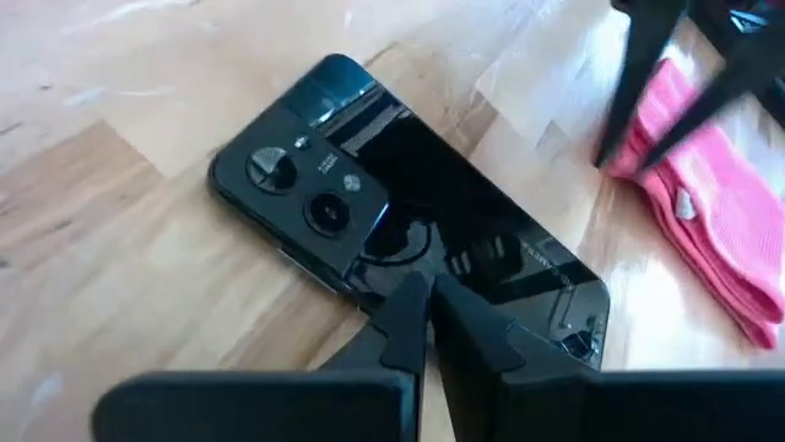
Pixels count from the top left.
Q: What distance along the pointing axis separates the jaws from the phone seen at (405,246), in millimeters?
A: 17 millimeters.
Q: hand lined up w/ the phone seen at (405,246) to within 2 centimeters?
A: Yes.
